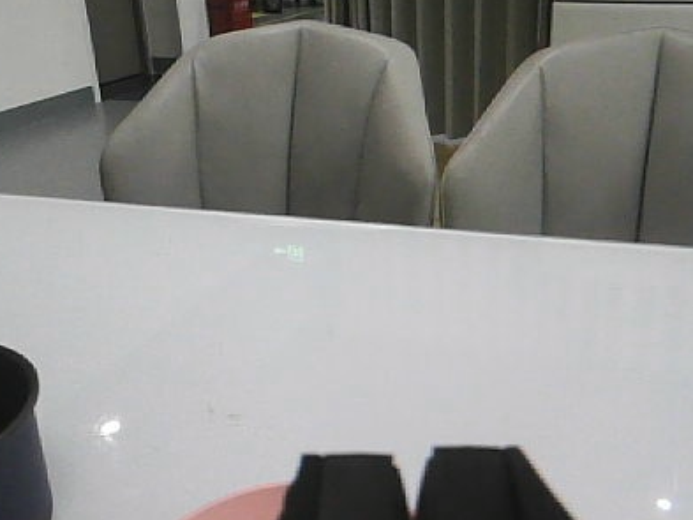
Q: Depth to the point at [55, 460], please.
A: ~0.556 meters.
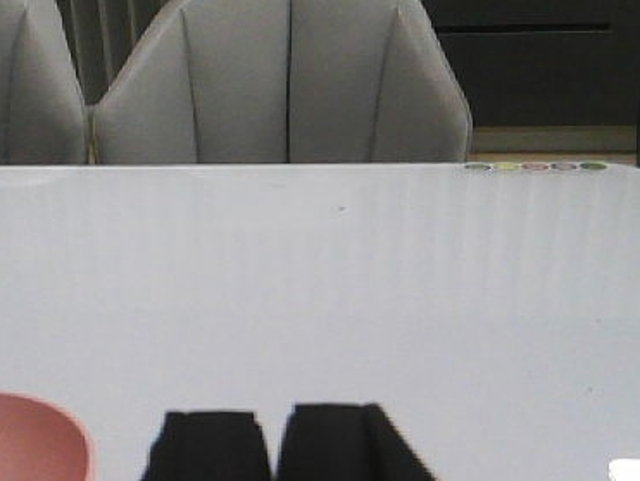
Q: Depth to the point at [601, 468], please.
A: ~0.434 meters.
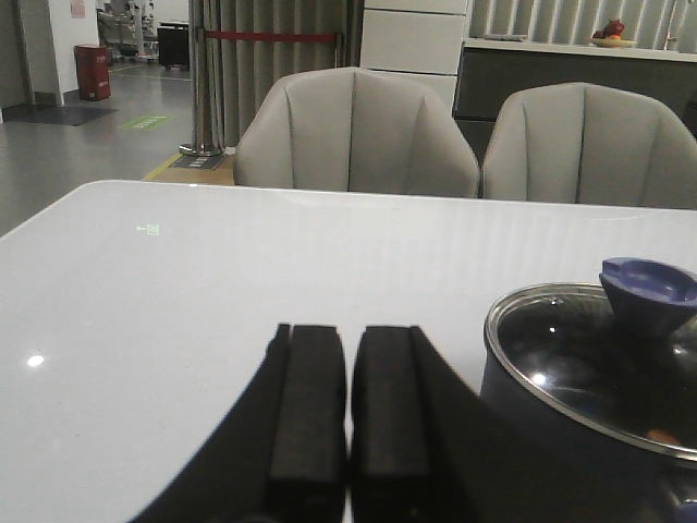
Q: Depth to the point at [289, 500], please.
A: ~0.071 meters.
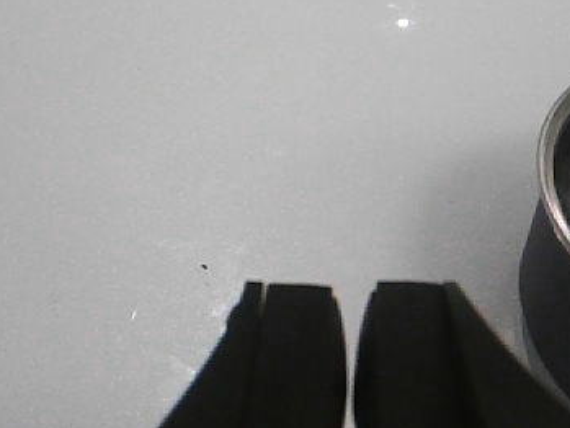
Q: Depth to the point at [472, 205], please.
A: ~0.417 meters.
